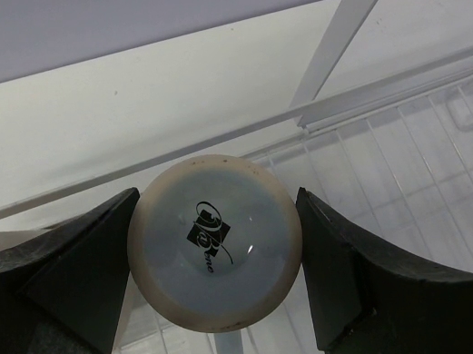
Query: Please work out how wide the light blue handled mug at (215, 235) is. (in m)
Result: 0.065
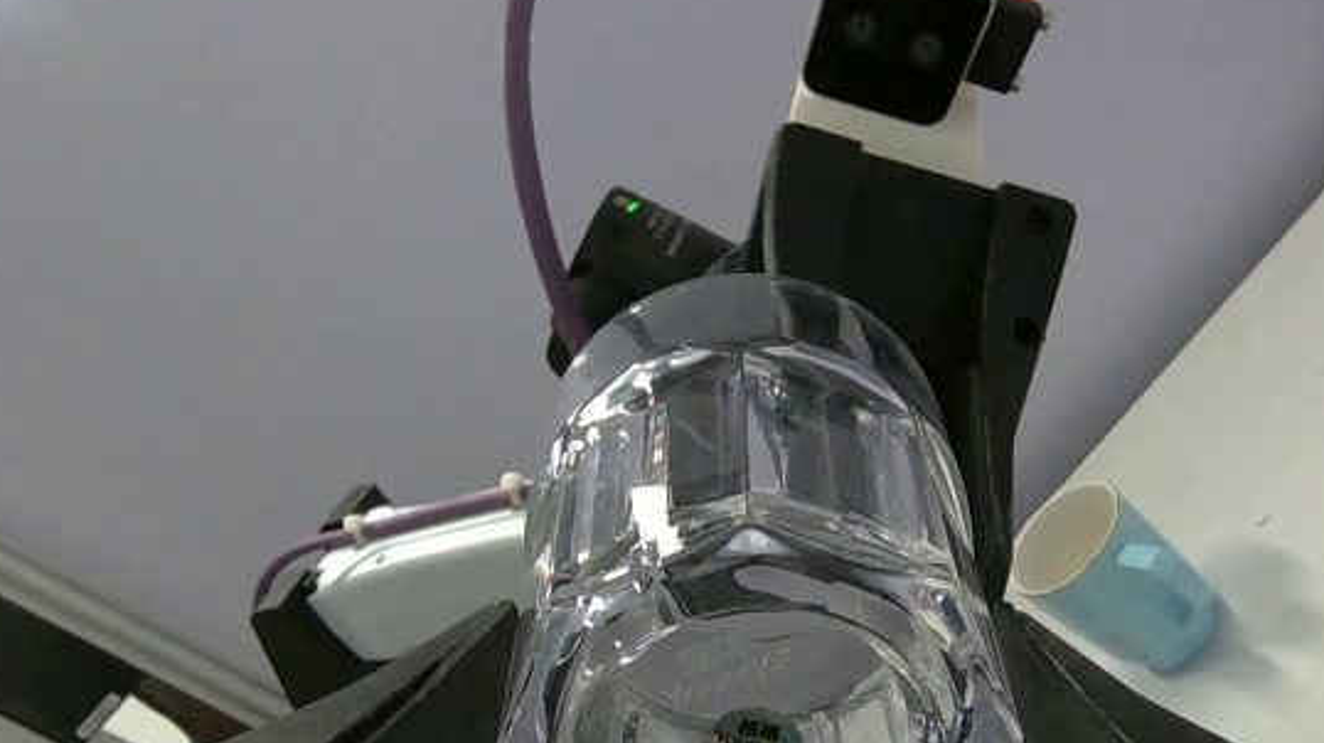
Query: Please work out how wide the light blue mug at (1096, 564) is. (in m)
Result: 0.075
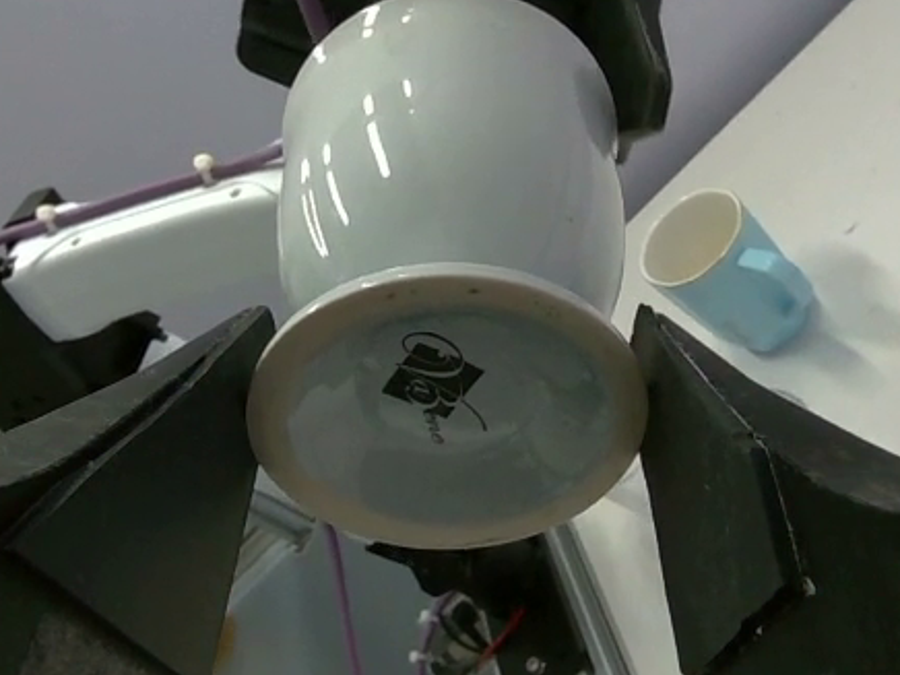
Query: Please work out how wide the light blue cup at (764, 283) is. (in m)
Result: 0.075
